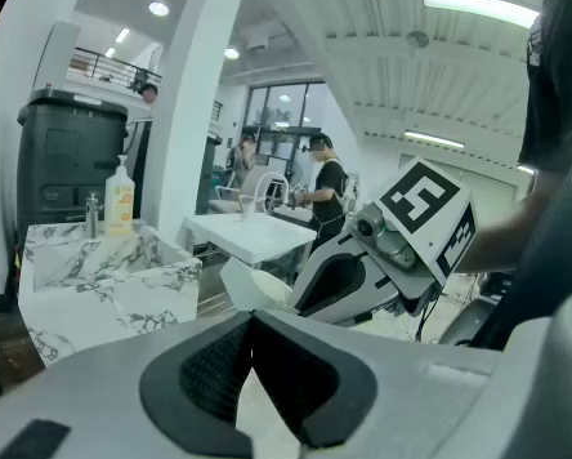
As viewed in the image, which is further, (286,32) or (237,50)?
(237,50)

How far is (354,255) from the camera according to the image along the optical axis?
195 millimetres

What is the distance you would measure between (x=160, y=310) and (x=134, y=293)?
10.9 cm

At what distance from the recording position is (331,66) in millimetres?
2005

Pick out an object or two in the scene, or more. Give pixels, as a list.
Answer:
- dish [257,284]

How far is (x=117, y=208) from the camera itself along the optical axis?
1.749ft

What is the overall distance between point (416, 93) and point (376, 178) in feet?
9.209

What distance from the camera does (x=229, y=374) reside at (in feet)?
0.263

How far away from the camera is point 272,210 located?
200.5 centimetres

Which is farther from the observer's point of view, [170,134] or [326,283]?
[170,134]

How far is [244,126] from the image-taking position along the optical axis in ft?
20.908

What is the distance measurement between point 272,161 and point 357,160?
2839mm

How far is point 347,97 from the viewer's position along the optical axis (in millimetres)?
2861

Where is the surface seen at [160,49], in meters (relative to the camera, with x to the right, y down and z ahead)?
(-3.395, -5.127, 3.439)

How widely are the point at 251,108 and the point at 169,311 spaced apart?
7373 millimetres

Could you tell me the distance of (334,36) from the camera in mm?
1592

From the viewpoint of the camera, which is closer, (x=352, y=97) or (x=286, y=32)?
(x=352, y=97)

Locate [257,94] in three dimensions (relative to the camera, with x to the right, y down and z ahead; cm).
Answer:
(-91.1, -483.9, 597.6)
